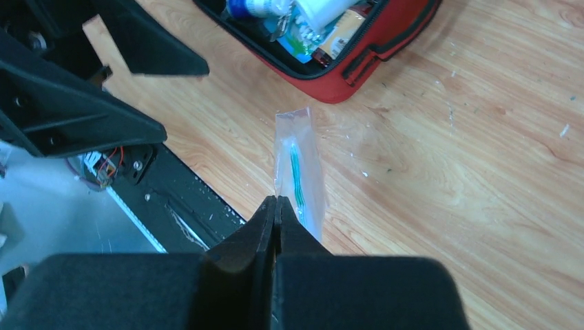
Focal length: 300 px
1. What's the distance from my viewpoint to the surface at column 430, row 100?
around 30.3 cm
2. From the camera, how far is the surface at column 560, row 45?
around 26.3 cm
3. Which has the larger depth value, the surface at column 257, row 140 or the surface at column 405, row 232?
the surface at column 257, row 140
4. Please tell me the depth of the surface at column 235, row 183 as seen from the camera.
around 39.2 cm
